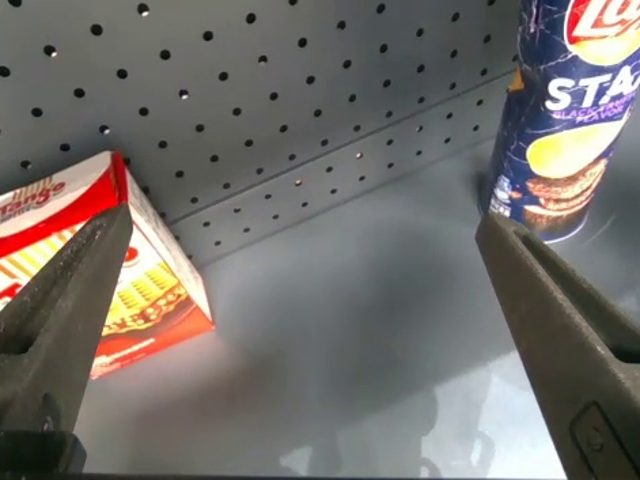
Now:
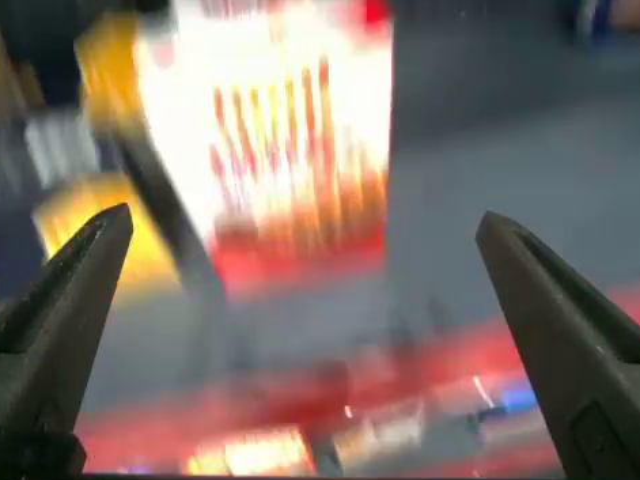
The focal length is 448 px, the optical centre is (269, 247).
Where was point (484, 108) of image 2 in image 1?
[395, 339]
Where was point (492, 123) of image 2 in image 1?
[406, 365]
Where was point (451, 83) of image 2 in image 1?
[356, 301]
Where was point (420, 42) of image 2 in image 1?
[318, 237]
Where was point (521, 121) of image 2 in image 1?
[438, 361]
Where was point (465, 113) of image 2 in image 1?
[374, 350]
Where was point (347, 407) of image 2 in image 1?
out of view
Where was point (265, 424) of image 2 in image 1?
out of view
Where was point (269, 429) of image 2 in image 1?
out of view
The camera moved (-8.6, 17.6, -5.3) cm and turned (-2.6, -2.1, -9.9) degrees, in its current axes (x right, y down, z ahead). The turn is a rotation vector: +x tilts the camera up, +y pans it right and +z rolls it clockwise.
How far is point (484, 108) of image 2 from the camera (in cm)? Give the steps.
Match in image 1: (395, 339)
Lens distortion: small
Without the rotation = (395, 339) rotated by (2.6, 2.1, 9.9) degrees = (396, 341)
Disparity in y = 341 − 108 = 233 px
Pixels from centre = 341 − 247 = 94 px
Depth = (focal length × move down − pixels from centre × move ahead) ÷ disparity = (448 × 17.6 − 94 × (-5.3)) ÷ 233 = (7884.8 − (-498.2)) ÷ 233 = 8383 ÷ 233 = 36.0 cm
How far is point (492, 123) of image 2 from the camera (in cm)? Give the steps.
Match in image 1: (406, 365)
Lens distortion: small
Without the rotation = (406, 365) rotated by (2.6, 2.1, 9.9) degrees = (402, 368)
Disparity in y = 368 − 123 = 245 px
Pixels from centre = 368 − 247 = 121 px
Depth = (focal length × move down − pixels from centre × move ahead) ÷ disparity = (448 × 17.6 − 121 × (-5.3)) ÷ 245 = (7884.8 − (-641.3)) ÷ 245 = 8526.1 ÷ 245 = 34.8 cm
